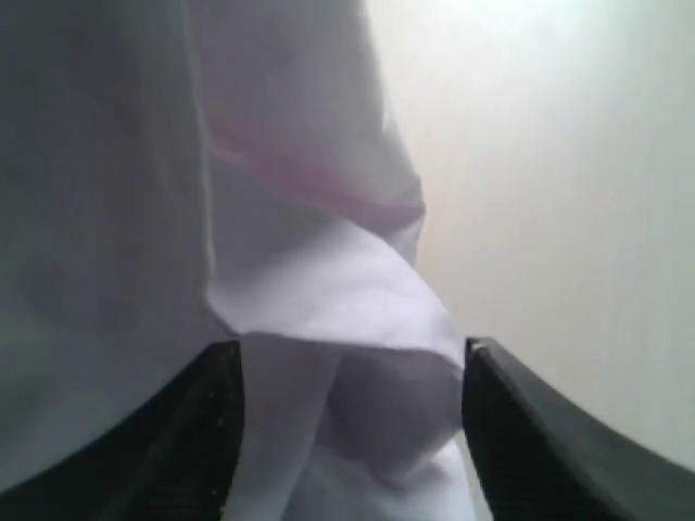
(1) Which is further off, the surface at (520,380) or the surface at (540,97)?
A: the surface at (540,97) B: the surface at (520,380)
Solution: A: the surface at (540,97)
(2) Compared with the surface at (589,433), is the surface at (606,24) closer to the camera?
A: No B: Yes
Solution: A: No
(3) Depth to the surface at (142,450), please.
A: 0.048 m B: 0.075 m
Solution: B: 0.075 m
